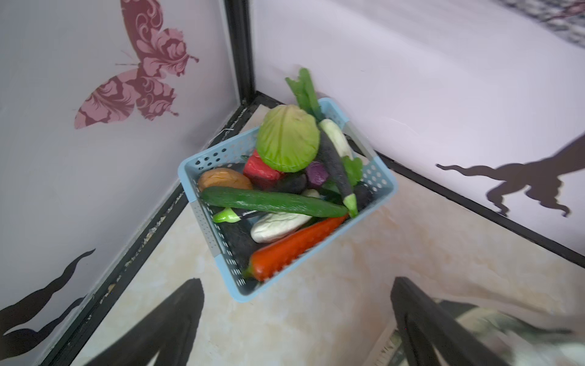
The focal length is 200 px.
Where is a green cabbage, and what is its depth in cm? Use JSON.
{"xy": [287, 144], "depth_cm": 29.4}
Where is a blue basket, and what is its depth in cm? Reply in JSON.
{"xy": [224, 154], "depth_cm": 34.9}
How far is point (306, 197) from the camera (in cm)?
31.0
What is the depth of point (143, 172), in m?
0.339
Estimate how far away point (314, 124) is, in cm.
31.8
